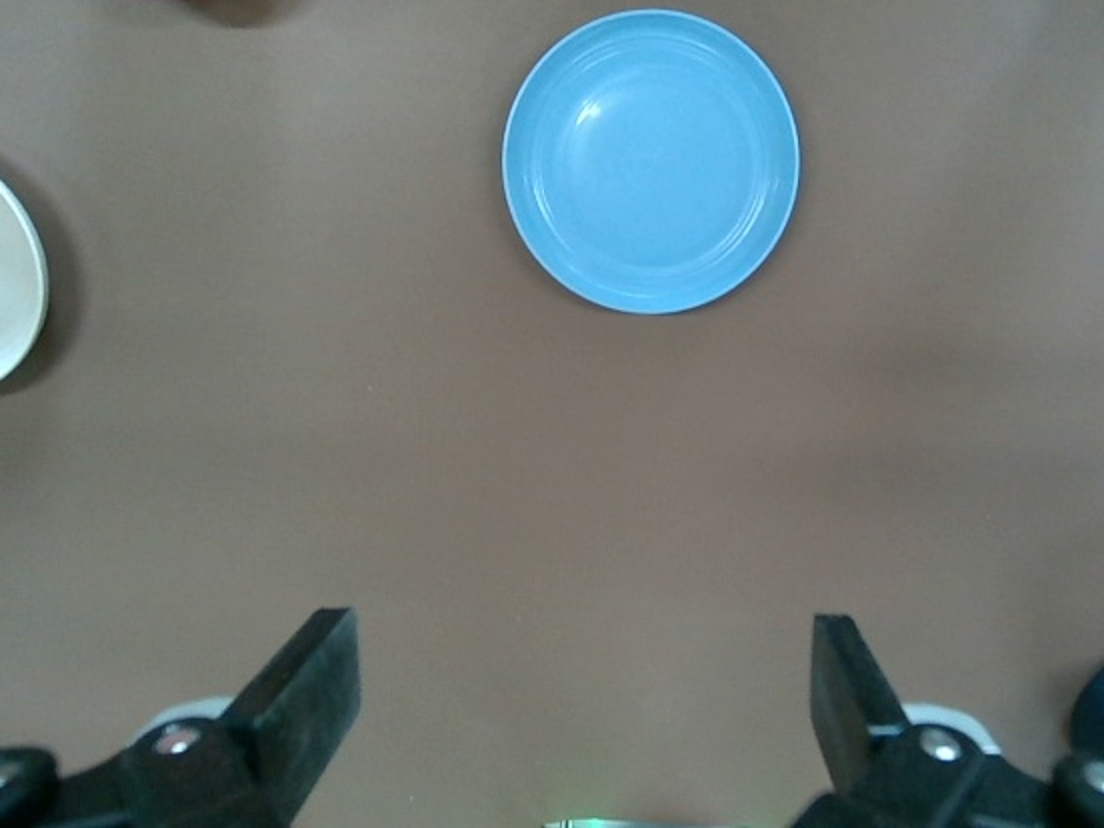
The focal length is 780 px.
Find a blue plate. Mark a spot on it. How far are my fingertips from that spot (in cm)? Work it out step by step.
Where the fingertips would meet: at (592, 633), depth ≈ 16.4 cm
Blue plate: at (653, 133), depth ≈ 53.2 cm
Ahead = object depth − fingertip depth = 53.2 − 16.4 = 36.8 cm
Right of the fingertips ≈ 1.8 cm
Down from the fingertips ≈ -21.0 cm
Distance = √(ahead² + right² + down²) = √(36.8² + 1.8² + (-21.0)²) = 42.4 cm
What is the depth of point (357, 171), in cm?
54.8
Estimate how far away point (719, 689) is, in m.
0.63
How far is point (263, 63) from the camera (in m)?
0.53
